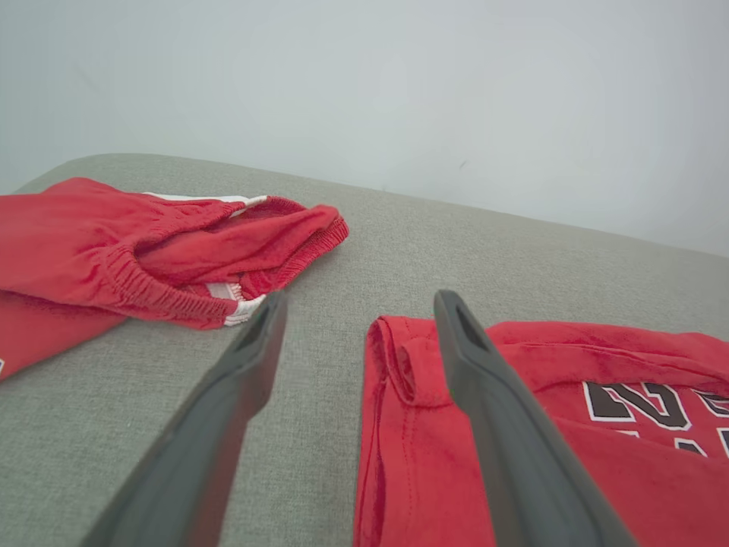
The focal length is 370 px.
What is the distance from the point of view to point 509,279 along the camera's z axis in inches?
12.53

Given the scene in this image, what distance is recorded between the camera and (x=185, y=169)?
0.39m

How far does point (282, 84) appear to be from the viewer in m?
0.51

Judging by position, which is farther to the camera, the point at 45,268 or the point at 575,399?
the point at 575,399

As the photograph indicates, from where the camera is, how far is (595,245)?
44.0 centimetres

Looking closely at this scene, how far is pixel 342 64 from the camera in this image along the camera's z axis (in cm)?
50.5

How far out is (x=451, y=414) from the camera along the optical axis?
0.620 ft

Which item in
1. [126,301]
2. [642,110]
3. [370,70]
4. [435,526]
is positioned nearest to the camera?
[435,526]

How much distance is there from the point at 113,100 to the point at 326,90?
1.004 feet

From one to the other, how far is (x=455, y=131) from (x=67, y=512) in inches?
23.28

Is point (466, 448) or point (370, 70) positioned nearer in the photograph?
point (466, 448)

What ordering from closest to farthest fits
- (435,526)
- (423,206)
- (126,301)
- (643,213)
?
(435,526), (126,301), (423,206), (643,213)

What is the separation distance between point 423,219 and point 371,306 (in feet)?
0.53

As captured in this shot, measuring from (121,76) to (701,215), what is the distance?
1.01 metres

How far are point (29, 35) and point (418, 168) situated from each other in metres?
0.57

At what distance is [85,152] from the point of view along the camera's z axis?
1.803 ft

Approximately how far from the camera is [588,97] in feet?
1.81

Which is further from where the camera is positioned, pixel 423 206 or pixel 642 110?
pixel 642 110

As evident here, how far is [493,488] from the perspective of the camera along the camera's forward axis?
0.07 m

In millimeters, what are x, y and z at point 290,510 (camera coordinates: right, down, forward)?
(-32, 102, 160)

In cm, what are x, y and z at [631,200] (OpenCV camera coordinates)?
(47.6, -13.1, 66.4)

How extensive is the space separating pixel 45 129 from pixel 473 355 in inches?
27.98

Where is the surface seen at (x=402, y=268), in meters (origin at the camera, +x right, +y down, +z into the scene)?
(0.030, -0.004, 0.297)
